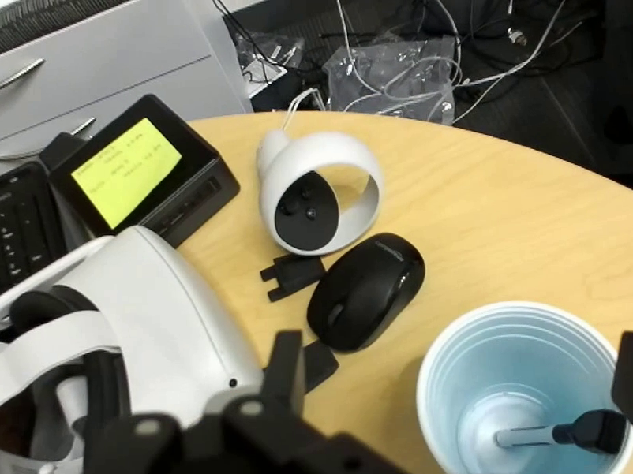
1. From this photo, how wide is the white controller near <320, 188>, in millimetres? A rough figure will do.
90 mm
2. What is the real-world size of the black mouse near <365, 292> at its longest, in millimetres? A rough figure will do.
93 mm
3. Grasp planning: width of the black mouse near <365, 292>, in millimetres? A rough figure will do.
58 mm
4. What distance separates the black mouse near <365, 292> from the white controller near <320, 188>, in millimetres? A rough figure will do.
99 mm
